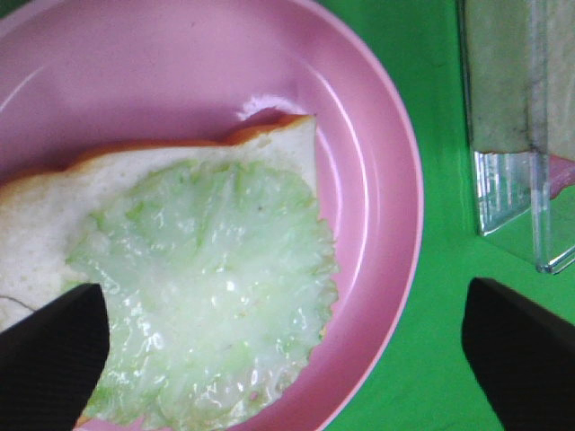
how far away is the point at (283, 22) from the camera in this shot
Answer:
6.7 inches or so.
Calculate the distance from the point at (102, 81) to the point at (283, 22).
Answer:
They're about 2.7 inches apart.
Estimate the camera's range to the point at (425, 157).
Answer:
Somewhere near 10.0 inches.
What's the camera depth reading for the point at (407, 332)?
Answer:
About 11.0 inches.
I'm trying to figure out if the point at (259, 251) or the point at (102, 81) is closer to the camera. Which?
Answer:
Closer: the point at (102, 81)
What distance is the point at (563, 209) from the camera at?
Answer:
That's 11.8 inches.
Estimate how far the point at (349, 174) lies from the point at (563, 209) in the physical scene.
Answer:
My estimate is 6.9 inches.
